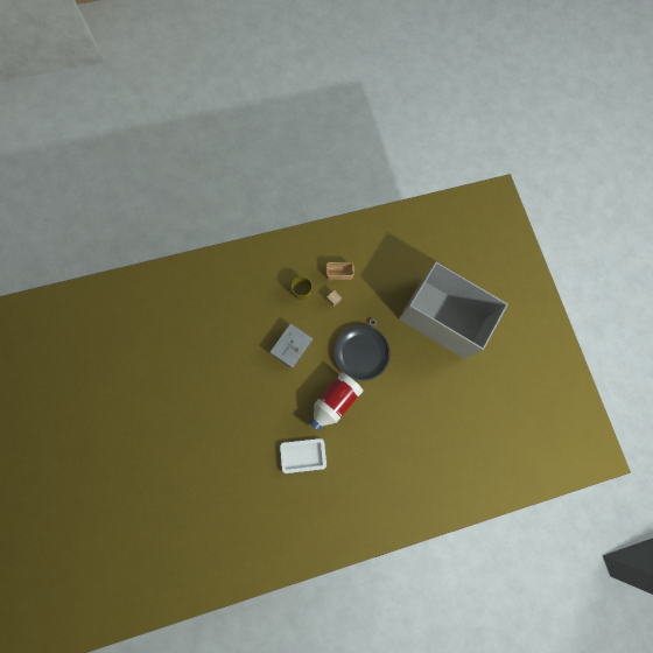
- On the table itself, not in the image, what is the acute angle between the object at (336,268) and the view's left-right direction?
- 2°
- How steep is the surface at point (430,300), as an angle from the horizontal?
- 0°
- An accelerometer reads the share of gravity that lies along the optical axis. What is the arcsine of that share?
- 76°
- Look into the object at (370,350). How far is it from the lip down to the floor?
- 0.014 metres
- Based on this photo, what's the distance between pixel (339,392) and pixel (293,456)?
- 0.180 metres
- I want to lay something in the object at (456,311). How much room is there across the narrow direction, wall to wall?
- 0.115 metres
